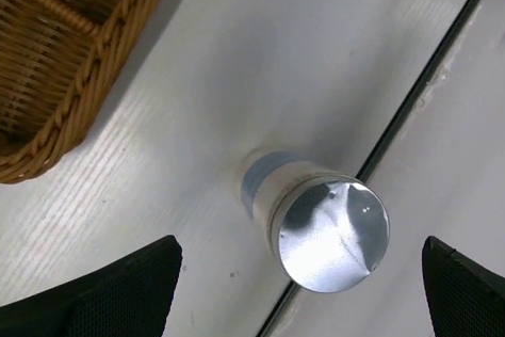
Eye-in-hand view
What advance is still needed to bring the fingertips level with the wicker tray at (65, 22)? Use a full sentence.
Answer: Along the tool axis, the wicker tray at (65, 22) sits beyond the tool tip by 129 mm.
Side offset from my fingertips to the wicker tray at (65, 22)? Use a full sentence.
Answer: The lateral offset of the wicker tray at (65, 22) from the gripper fingertips is 130 mm left.
